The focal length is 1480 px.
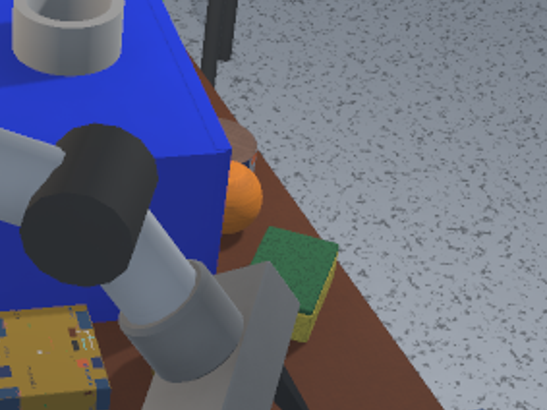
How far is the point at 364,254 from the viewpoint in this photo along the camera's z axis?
98.01 inches

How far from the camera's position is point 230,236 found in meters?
1.421

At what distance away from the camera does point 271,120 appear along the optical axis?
2.783m

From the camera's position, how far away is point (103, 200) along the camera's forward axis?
740mm

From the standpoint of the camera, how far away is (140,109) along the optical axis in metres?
1.264

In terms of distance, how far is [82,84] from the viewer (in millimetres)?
1285
